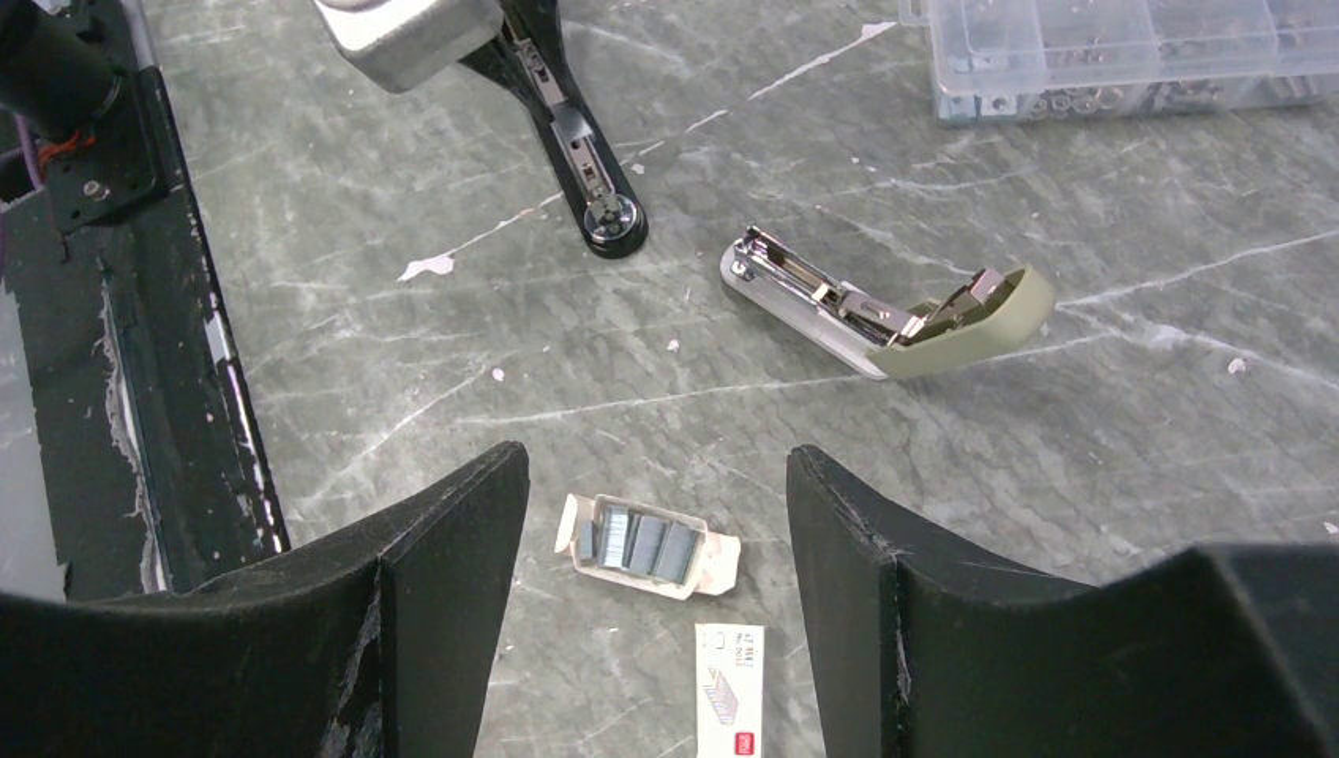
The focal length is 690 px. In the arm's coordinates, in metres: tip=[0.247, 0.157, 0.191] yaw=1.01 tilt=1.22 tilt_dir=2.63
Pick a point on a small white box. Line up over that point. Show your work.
Small white box: at (727, 640)
Where the gripper would land: (722, 545)
Offset right in the image ≈ 0.002 m
Offset up in the image ≈ -0.040 m
Image right, in the arm's axes = (cos(yaw), sin(yaw)) = (cos(1.01), sin(1.01)) = (0.532, 0.847)
Image up, in the arm's axes = (-sin(yaw), cos(yaw)) = (-0.847, 0.532)
Move = offset right * image right + offset up * image up = 0.002 * (0.532, 0.847) + (-0.040) * (-0.847, 0.532) = (0.035, -0.020) m
Goal = tip + move = (0.247, 0.157) + (0.035, -0.020) = (0.282, 0.137) m
Distance to move = sqrt(0.035^2 + (-0.020)^2) = 0.040 m
Already lined up (within 0.02 m)? 0.040 >= 0.02, so no
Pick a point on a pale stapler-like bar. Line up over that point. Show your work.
Pale stapler-like bar: at (894, 343)
Where the gripper would land: (722, 545)
Offset right in the image ≈ 0.080 m
Offset up in the image ≈ 0.083 m
Image right, in the arm's axes = (cos(yaw), sin(yaw)) = (cos(1.01), sin(1.01)) = (0.532, 0.847)
Image up, in the arm's axes = (-sin(yaw), cos(yaw)) = (-0.847, 0.532)
Move = offset right * image right + offset up * image up = 0.080 * (0.532, 0.847) + 0.083 * (-0.847, 0.532) = (-0.028, 0.112) m
Goal = tip + move = (0.247, 0.157) + (-0.028, 0.112) = (0.219, 0.269) m
Distance to move = sqrt((-0.028)^2 + 0.112^2) = 0.115 m
Already lined up (within 0.02 m)? 0.115 >= 0.02, so no
